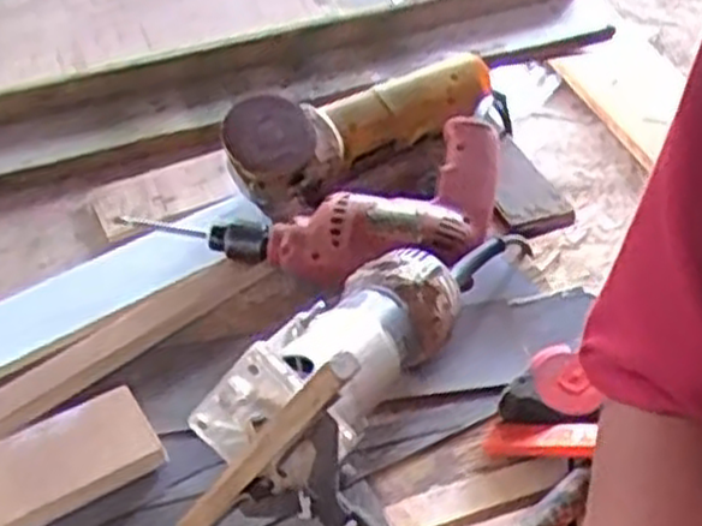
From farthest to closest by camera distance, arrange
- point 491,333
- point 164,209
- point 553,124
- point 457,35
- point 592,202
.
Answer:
point 553,124 → point 592,202 → point 457,35 → point 164,209 → point 491,333

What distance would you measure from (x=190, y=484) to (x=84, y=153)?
397mm

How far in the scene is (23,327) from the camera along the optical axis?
756 millimetres

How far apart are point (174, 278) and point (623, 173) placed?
1534 mm

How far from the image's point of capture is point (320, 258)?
0.757 m

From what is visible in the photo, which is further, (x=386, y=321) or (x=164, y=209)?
(x=164, y=209)

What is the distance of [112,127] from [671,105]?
1.819 m

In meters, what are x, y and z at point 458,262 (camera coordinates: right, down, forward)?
(0.082, 0.000, 0.724)

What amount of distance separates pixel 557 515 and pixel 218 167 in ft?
1.500

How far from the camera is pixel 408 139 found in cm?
86.2

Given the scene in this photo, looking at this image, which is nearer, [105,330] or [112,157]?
[105,330]

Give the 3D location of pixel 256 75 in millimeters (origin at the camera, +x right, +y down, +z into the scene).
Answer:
(-98, -195, 991)

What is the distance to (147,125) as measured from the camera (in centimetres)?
93.8

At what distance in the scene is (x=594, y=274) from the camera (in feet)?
6.389

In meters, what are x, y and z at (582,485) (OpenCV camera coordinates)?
(0.147, 0.142, 0.598)

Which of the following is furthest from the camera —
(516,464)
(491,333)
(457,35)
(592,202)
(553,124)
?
(553,124)

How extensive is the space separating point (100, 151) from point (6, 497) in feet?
1.288

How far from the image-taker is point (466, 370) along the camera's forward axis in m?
0.700

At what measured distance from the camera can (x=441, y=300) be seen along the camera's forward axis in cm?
67.9

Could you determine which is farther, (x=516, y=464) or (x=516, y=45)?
(x=516, y=45)

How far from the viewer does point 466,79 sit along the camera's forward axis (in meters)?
0.890

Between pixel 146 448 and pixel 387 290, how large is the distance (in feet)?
0.648

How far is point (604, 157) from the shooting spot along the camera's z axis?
2108 mm
